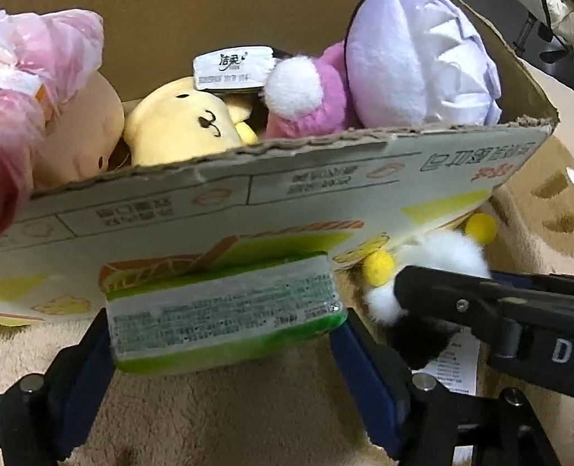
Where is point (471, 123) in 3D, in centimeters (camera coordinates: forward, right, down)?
(8.1, 5.2, -2.9)

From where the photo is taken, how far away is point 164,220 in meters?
0.070

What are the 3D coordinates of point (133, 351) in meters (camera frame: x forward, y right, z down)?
(0.088, -0.043, 0.035)

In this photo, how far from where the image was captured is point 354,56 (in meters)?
0.093

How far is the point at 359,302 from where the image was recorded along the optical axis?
0.163 metres

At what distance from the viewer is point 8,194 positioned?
0.135ft

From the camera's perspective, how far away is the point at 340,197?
85 mm

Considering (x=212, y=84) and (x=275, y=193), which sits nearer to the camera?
(x=275, y=193)

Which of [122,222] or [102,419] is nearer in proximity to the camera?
[122,222]

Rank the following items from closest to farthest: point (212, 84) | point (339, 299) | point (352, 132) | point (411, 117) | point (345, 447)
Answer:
point (352, 132), point (411, 117), point (339, 299), point (345, 447), point (212, 84)

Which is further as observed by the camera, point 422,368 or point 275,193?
point 422,368

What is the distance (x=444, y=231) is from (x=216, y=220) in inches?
4.24

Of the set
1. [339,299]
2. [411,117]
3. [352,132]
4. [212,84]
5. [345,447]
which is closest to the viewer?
[352,132]

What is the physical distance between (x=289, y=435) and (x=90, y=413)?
0.090 meters

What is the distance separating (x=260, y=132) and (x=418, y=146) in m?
0.117

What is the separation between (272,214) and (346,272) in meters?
0.097

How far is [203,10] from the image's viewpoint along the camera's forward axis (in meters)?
0.154

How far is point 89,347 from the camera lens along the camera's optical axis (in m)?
0.080

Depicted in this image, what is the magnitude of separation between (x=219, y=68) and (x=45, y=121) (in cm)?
10.9

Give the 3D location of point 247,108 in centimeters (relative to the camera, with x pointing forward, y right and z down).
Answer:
(16.7, -1.9, -6.4)

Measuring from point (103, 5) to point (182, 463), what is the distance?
0.223 metres

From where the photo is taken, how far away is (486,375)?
0.508 feet

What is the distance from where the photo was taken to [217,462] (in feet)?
0.391
